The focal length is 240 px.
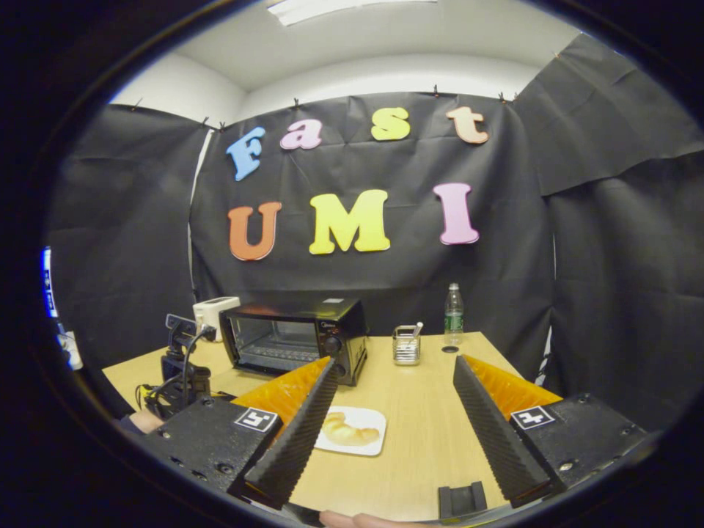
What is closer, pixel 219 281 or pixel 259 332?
pixel 259 332

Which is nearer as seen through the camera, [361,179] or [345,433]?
[345,433]

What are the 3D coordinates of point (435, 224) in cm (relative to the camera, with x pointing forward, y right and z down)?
(93.3, 34.8, -19.4)

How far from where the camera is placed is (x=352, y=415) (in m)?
0.37

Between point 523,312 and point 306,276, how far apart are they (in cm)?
97.9

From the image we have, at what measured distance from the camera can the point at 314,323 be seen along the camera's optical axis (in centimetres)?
48.4

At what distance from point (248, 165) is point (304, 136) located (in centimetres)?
37.5

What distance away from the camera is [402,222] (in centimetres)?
97.7

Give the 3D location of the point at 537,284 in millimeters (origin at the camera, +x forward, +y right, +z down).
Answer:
(775, 786, 100)

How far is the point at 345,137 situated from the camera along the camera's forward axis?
1.07 metres

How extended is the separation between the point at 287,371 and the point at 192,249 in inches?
44.24

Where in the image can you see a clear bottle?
(454, 314)

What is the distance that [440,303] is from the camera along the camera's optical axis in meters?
0.91

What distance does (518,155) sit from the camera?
83.1cm

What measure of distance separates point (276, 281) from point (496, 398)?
3.582ft

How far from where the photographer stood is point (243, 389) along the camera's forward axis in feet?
1.49

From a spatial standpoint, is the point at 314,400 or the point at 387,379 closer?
the point at 314,400

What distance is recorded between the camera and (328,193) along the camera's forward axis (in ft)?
3.48
